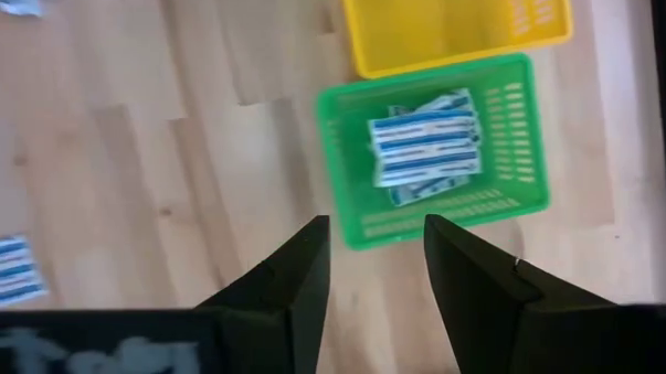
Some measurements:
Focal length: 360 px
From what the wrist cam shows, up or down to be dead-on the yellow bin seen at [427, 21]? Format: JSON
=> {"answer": "up"}
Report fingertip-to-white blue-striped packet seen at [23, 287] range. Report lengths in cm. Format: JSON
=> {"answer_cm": 35.0}
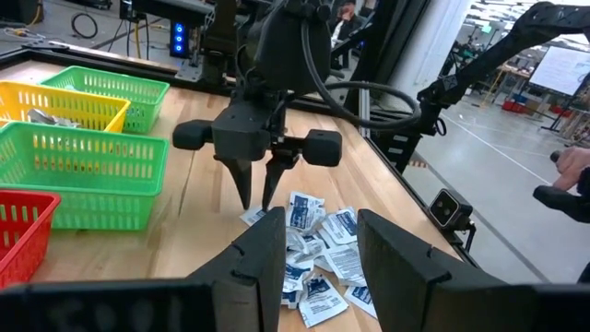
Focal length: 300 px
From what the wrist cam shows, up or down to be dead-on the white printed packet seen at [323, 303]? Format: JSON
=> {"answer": "down"}
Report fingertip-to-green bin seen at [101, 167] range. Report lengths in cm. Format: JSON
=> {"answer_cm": 35.1}
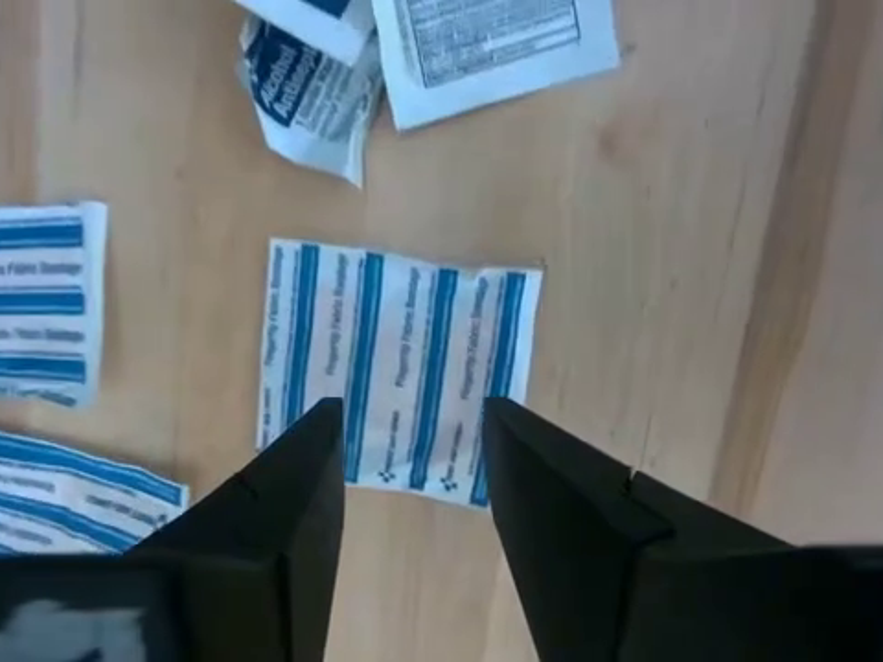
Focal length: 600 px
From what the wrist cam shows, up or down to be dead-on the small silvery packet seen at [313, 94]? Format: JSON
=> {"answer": "up"}
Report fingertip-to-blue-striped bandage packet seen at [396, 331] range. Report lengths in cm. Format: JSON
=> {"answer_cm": 4.1}
